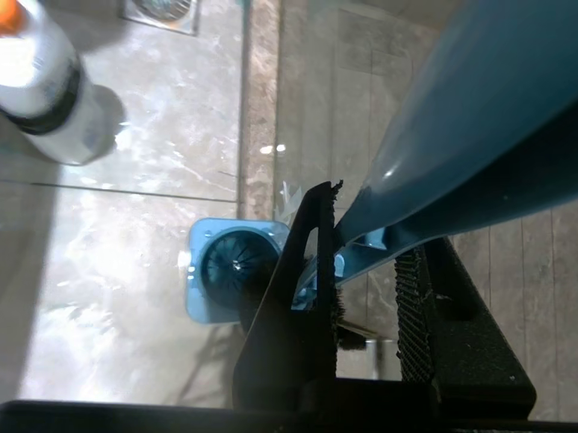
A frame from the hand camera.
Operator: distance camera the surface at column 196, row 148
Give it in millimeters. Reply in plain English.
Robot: The range from the camera to the surface at column 196, row 148 is 562 mm.
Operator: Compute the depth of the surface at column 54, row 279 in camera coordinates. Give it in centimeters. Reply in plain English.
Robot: The estimated depth of the surface at column 54, row 279 from the camera is 49.3 cm.
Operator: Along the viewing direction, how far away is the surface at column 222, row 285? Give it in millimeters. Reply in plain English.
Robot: Relative to the camera, the surface at column 222, row 285 sits at a depth of 374 mm.
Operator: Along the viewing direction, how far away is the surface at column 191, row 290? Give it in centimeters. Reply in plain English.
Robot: The z-distance from the camera to the surface at column 191, row 290 is 36.6 cm.
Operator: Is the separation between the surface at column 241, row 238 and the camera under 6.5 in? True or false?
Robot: false
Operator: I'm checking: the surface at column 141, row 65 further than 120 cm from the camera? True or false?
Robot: false
